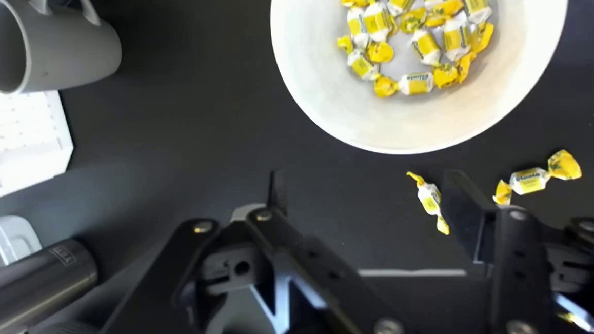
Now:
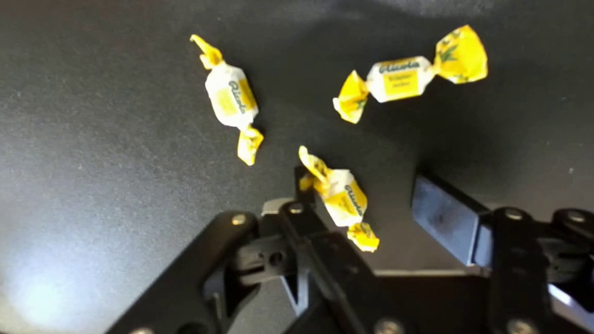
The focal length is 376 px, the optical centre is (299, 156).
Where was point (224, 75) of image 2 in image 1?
[427, 189]
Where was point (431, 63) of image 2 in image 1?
[546, 171]
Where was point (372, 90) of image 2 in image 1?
[514, 188]
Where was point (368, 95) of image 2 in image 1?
[512, 191]
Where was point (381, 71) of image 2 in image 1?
[517, 179]
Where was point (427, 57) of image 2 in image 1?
[543, 168]
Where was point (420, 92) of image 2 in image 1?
[543, 187]
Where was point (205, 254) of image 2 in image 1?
on the gripper
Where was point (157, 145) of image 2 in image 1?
[387, 228]
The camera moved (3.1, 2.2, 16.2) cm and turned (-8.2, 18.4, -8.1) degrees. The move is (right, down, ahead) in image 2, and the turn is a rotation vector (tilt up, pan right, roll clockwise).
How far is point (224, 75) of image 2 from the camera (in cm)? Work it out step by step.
Same point in image 1: (427, 189)
Lens distortion: small
Without the rotation = (427, 189) rotated by (8.2, -18.4, 8.1) degrees = (300, 143)
Disparity in x = 300 − 224 = 76 px
Pixels from centre = 300 − 299 = 1 px
Depth = (focal length × move right − pixels from centre × move ahead) / disparity = (376 × 3.1 − 1 × 16.2) / 76 = (1165.6 − 16.2) / 76 = 1149.4 / 76 = 15.1 cm
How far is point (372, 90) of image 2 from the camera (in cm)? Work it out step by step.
Same point in image 1: (514, 188)
Lens distortion: small
Without the rotation = (514, 188) rotated by (8.2, -18.4, 8.1) degrees = (372, 152)
Disparity in y = 152 − 90 = 62 px
Pixels from centre = 152 − 156 = -4 px
Depth = (focal length × move down − pixels from centre × move ahead) / disparity = (376 × 2.2 − (-4) × 16.2) / 62 = (827.2 − (-64.8)) / 62 = 892 / 62 = 14.4 cm
